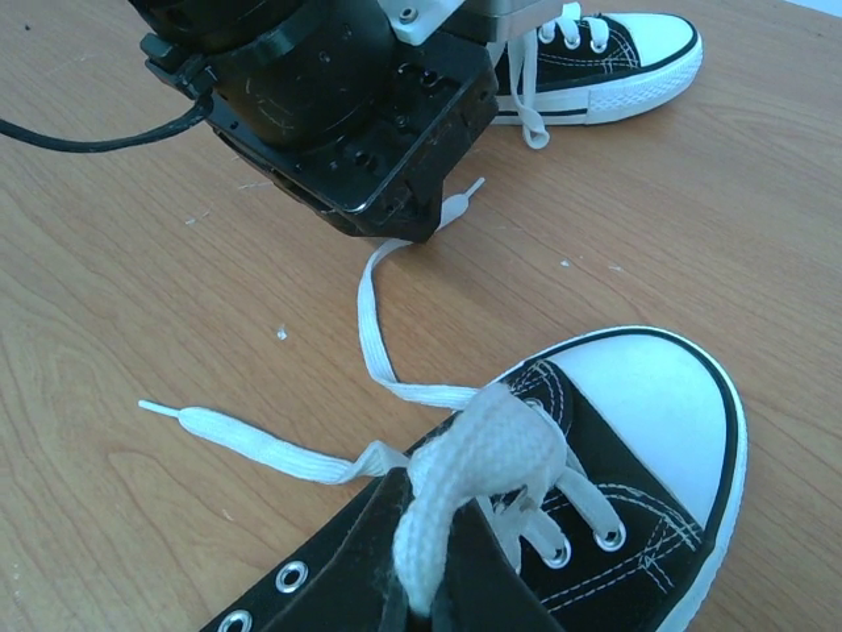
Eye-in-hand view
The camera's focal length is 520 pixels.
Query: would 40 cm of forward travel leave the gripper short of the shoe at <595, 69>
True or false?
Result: False
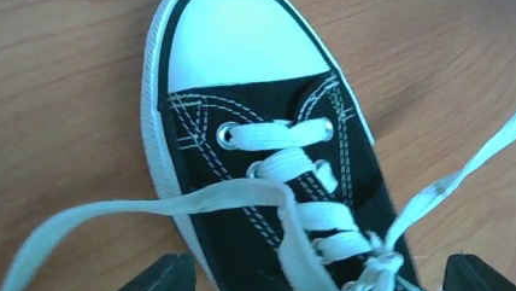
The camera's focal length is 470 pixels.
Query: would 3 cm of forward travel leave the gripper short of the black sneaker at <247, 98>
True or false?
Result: True
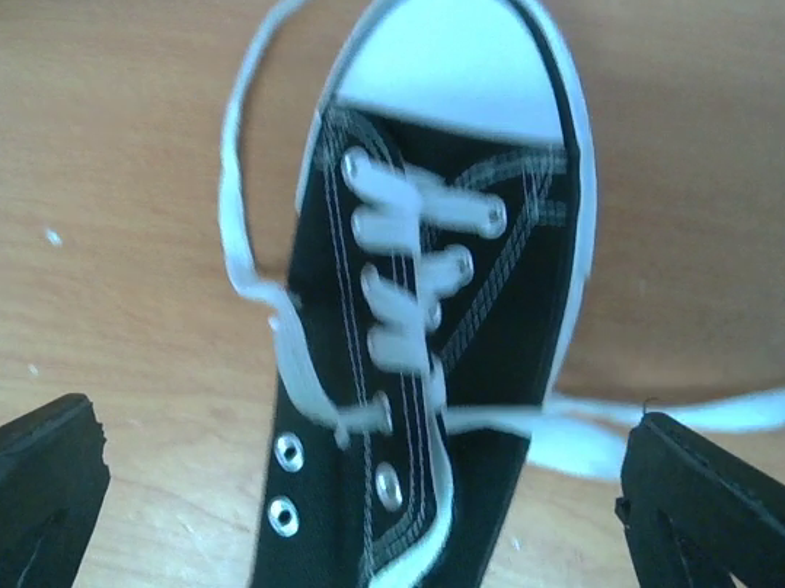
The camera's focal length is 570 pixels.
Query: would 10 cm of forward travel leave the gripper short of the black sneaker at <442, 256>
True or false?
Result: False
